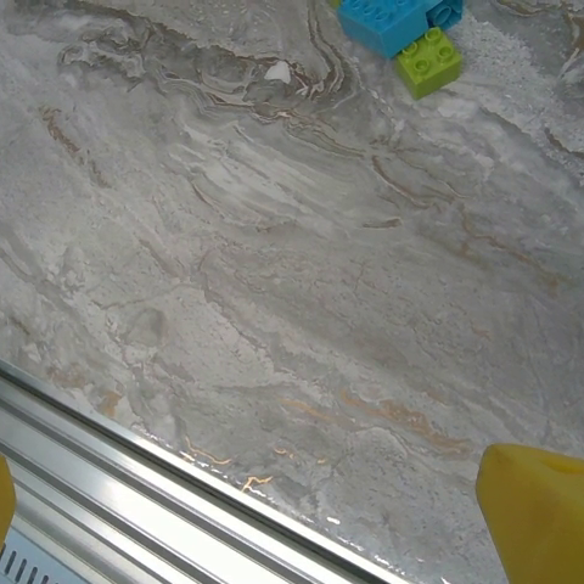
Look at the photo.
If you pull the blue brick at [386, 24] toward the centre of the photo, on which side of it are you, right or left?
left
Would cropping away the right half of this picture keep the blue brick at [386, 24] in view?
no
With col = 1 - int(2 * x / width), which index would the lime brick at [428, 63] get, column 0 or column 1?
column 0
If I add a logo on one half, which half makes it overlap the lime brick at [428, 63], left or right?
right
